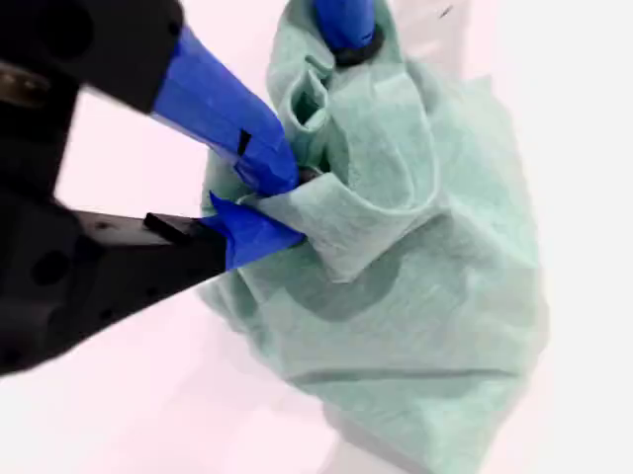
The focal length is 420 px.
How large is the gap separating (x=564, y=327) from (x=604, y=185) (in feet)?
0.209

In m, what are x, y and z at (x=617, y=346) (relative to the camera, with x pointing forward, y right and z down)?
(0.150, 0.096, 0.045)

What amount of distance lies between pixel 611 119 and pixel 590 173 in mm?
27

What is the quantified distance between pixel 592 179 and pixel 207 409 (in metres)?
0.230

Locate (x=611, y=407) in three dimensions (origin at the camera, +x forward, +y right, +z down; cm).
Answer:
(14.5, 9.0, 6.5)

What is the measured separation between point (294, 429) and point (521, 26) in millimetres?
245

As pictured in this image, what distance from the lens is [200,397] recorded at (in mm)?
247

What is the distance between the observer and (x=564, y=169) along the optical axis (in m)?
0.181

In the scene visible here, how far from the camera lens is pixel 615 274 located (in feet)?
0.519

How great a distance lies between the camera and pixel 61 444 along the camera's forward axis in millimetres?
301

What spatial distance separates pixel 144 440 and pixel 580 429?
0.234 metres

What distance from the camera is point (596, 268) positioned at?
6.37 inches

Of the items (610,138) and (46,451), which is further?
(46,451)

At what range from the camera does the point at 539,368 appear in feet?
0.512

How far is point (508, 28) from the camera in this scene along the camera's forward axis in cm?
22.1

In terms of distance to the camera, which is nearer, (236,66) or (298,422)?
(298,422)

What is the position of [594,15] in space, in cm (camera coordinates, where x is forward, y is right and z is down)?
(19.8, 11.6, -10.7)

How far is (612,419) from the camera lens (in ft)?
0.470

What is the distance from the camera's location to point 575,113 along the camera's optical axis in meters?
0.187

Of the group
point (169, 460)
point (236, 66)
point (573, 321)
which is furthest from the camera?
point (236, 66)

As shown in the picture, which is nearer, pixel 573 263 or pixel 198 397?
pixel 573 263

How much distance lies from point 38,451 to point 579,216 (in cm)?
38.5

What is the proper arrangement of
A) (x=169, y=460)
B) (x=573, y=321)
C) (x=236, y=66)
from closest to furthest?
(x=573, y=321) → (x=169, y=460) → (x=236, y=66)
